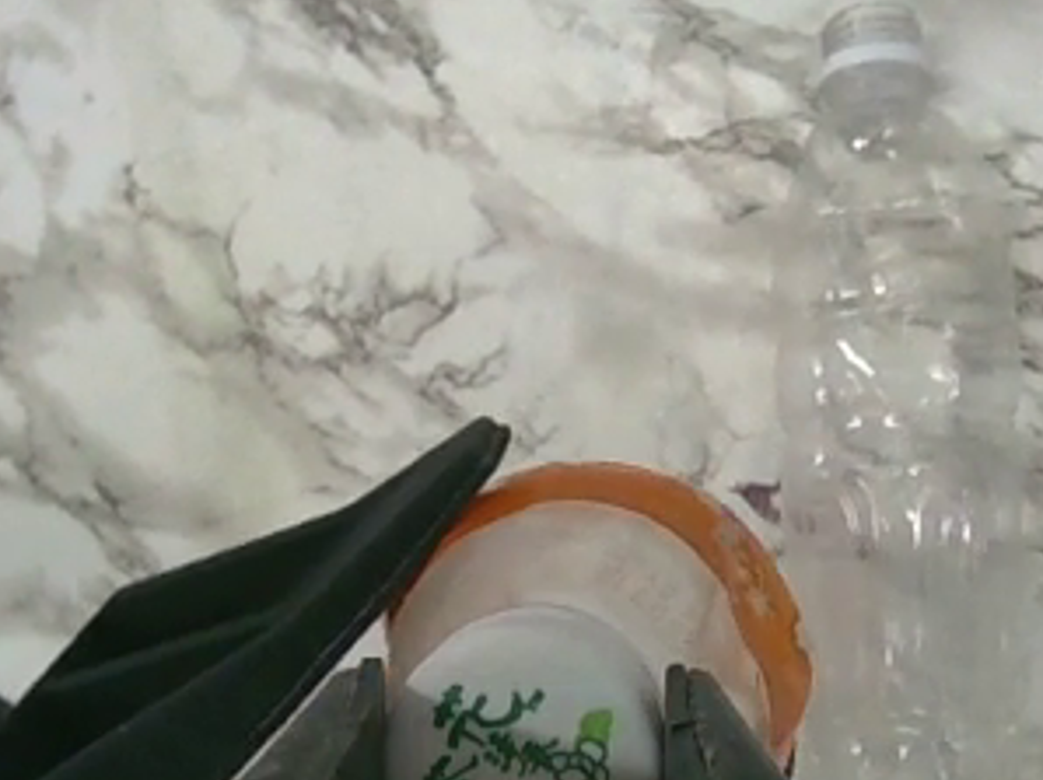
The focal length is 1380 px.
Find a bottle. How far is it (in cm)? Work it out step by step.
Position in the image: (897, 281)
Opposite edges: (778, 402), (1016, 398)
Span in pixels = √((1016 − 778)² + (402 − 398)²) = 238 px
Real span ≈ 6.9 cm
Distance = focal length × real span / span in pixels = 1380 × 6.9 / 238 = 40.0 cm
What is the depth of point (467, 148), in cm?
45.1
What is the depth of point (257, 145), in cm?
48.4
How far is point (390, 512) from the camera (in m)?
0.19
